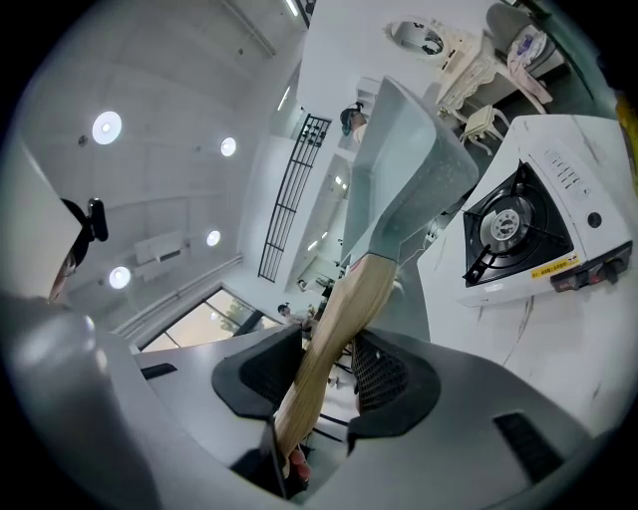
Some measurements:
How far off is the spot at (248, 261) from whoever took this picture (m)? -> It's 5.520 m away.
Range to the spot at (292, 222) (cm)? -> It's 463.2 cm away.
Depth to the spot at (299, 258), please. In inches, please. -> 213.1 in from the camera.
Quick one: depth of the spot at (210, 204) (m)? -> It's 3.815 m away.
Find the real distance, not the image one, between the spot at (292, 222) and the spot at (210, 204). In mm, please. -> Around 2620 mm, point to point.
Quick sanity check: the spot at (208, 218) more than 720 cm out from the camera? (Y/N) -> N
